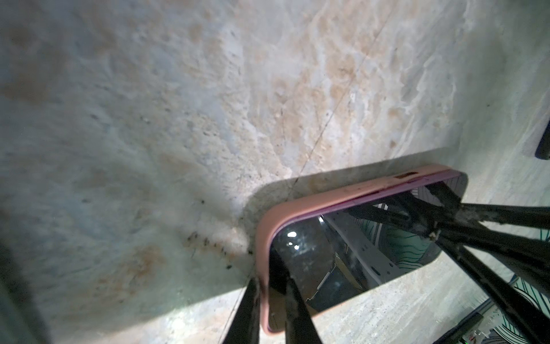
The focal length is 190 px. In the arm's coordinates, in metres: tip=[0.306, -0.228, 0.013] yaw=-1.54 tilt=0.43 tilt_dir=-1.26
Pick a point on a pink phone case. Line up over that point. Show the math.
Pink phone case: pixel (342, 193)
Going straight down, the gripper lands at: (269, 288)
Error right in the image ≈ 0.038 m
Error up in the image ≈ 0.041 m
Image right, in the arm's axes = (cos(yaw), sin(yaw)) = (cos(-1.54), sin(-1.54)) = (0.031, -1.000)
Image up, in the arm's axes = (-sin(yaw), cos(yaw)) = (1.000, 0.031)
Move = error right × image right + error up × image up = 0.038 × (0.031, -1.000) + 0.041 × (1.000, 0.031) = (0.042, -0.037) m
Goal = tip + move = (0.306, -0.228) + (0.042, -0.037) = (0.348, -0.265) m
Length of the move = √(0.042² + (-0.037)²) = 0.056 m
Lined up to begin with (within 0.02 m)? 0.056 ≥ 0.02, so no
